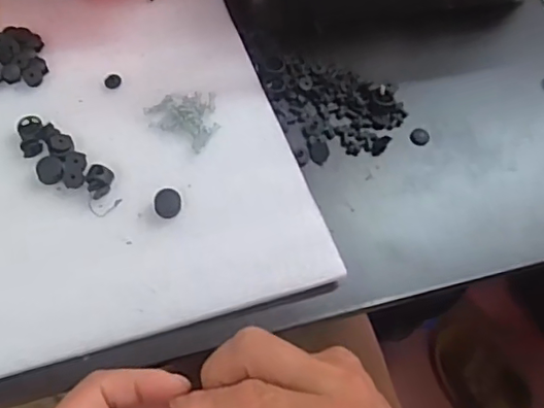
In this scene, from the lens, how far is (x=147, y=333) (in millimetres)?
335

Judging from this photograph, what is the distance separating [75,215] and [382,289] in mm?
197

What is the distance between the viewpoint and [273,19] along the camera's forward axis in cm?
44.7

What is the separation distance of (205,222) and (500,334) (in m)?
0.958

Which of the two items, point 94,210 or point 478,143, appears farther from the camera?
point 478,143

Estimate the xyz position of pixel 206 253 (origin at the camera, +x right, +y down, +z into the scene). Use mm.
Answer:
(-41, 29, 362)

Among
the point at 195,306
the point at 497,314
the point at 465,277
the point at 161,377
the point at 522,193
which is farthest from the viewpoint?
the point at 497,314

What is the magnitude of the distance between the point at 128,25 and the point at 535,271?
1022 millimetres

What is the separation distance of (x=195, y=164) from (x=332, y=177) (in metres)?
0.096

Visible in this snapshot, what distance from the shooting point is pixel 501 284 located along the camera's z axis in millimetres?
1224

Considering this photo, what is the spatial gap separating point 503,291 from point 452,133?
33.80 inches

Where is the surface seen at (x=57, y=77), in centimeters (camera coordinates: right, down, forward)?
(-15.8, -9.2, 40.1)

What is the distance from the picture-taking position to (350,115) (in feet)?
1.437

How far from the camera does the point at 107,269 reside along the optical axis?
0.349 meters

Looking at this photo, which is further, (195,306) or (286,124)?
(286,124)

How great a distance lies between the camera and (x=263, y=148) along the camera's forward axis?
0.402 metres

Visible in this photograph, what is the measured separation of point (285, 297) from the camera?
36.3 centimetres

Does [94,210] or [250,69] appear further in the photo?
[250,69]

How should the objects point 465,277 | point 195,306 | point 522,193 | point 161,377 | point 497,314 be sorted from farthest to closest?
point 497,314 → point 522,193 → point 465,277 → point 195,306 → point 161,377

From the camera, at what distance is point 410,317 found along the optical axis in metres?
0.928

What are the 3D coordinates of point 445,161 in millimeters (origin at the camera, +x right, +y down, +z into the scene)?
(120, -33, 434)

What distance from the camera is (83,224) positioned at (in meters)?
0.359

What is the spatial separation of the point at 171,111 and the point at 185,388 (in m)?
0.187
